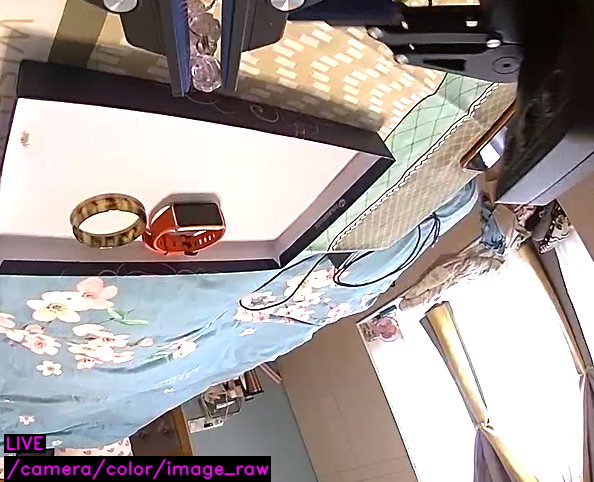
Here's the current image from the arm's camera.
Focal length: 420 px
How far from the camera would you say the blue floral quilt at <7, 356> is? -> 71.5 cm
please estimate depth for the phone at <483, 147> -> 47.9 cm
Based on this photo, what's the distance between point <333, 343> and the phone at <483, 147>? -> 247.7 cm
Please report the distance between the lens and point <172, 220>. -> 32.1 cm
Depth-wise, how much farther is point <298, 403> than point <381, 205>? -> 246.9 cm
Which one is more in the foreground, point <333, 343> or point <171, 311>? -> Point <171, 311>
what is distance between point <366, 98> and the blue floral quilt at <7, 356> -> 86.4 cm
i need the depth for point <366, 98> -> 31.6 cm
